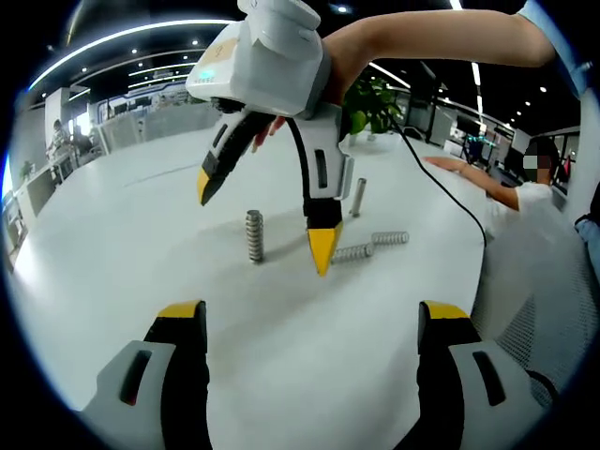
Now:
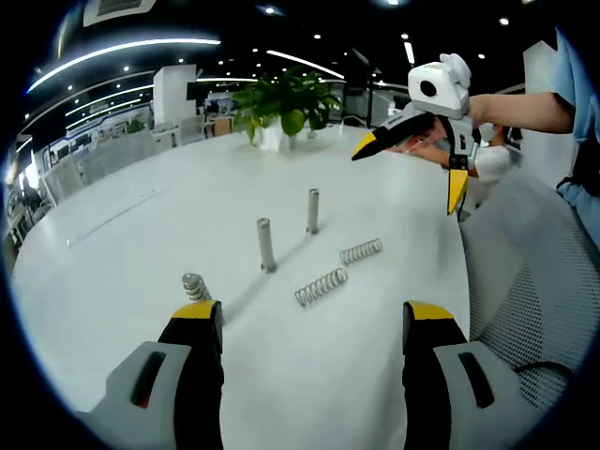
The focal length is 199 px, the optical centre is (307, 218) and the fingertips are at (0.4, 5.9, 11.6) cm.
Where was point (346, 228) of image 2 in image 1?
[384, 219]
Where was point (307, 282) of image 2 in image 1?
[341, 249]
